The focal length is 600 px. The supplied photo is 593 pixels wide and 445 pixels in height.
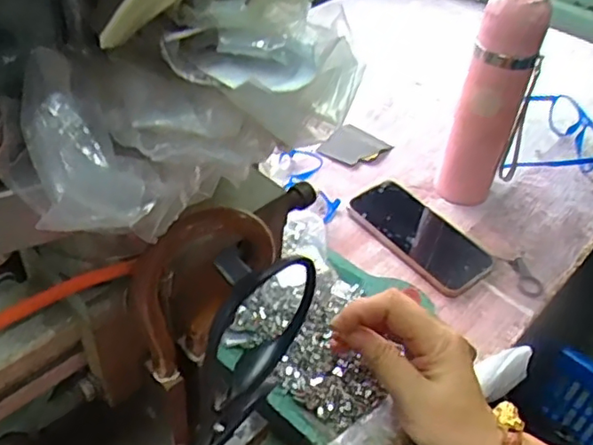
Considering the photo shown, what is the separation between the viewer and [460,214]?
0.694 meters

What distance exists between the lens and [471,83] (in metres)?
0.587

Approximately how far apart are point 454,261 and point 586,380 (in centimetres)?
51.4

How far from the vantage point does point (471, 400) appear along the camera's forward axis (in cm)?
37.5

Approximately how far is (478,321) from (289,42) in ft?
1.655

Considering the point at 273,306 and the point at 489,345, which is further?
the point at 489,345

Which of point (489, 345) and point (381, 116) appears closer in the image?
point (489, 345)

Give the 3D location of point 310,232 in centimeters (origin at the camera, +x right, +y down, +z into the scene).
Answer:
(1.2, 0.8, 51.9)

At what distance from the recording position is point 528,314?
0.586 metres

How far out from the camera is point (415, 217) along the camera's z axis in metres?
0.668

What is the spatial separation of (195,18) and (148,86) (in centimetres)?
2.2

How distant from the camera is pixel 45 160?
0.434 ft

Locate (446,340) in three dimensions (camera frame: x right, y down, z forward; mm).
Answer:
(94, 74, 375)

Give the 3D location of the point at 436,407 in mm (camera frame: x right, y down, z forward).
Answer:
(86, 113, 369)

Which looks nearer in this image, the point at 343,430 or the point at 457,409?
the point at 457,409

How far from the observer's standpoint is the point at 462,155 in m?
0.665

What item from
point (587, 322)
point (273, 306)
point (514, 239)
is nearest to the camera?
point (273, 306)

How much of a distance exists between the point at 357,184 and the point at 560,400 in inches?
23.72

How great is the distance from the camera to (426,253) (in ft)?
2.085

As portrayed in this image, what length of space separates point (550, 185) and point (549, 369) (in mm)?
434

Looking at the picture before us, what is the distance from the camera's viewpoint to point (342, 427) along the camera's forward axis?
1.371 feet

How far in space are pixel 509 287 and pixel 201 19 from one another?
1.801 ft

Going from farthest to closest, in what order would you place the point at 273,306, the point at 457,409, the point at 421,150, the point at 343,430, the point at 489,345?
the point at 421,150
the point at 489,345
the point at 273,306
the point at 343,430
the point at 457,409
